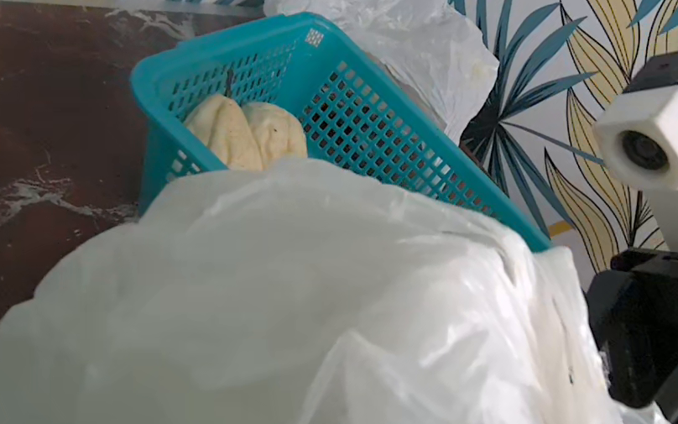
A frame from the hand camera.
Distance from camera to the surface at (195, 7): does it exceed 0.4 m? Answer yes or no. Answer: Yes
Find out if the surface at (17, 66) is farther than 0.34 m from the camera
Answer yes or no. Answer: Yes
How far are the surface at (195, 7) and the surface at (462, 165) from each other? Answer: 0.346 m
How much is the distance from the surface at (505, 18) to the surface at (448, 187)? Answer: 0.374 m
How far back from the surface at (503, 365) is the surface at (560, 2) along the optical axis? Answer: 0.650 m
